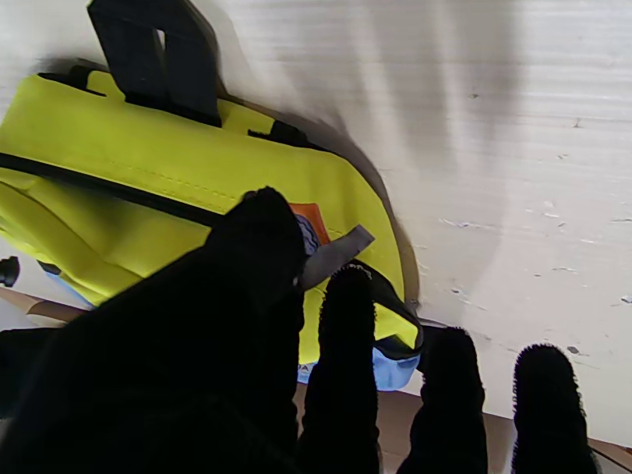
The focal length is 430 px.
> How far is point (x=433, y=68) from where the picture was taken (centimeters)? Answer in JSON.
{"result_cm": 17.2}
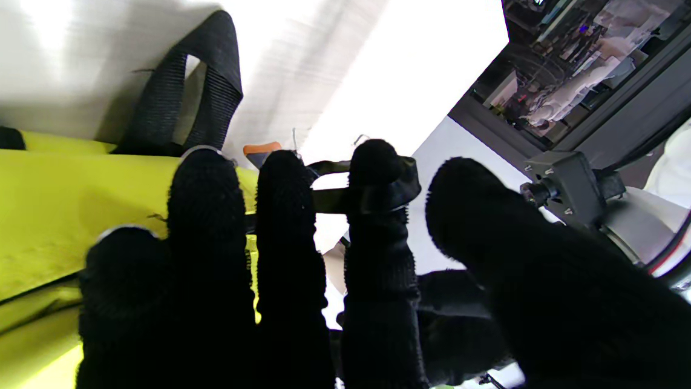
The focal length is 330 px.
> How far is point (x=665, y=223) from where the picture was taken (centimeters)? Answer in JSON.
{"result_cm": 19.1}
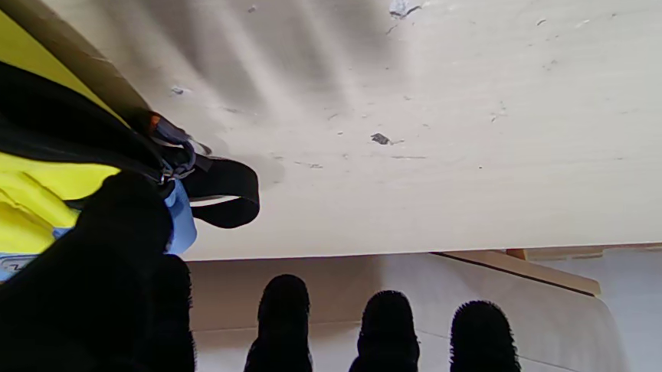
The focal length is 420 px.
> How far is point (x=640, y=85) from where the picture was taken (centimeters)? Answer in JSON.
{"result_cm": 20.9}
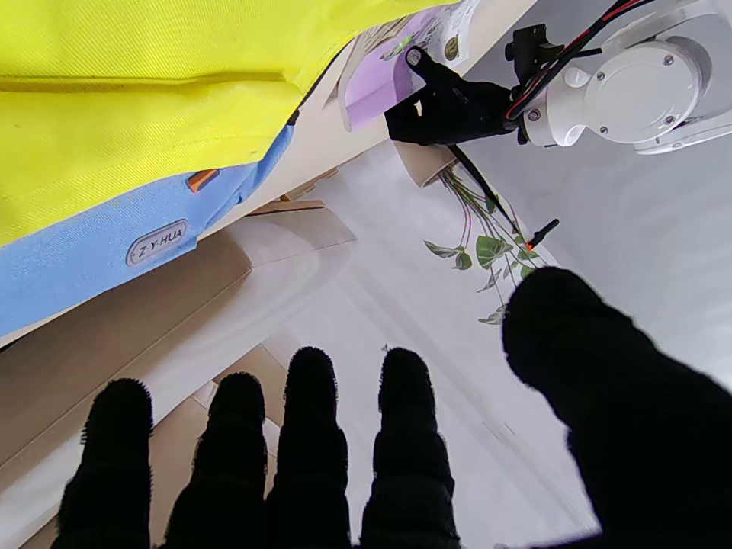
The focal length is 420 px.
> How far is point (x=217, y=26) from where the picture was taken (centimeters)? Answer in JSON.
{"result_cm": 15.5}
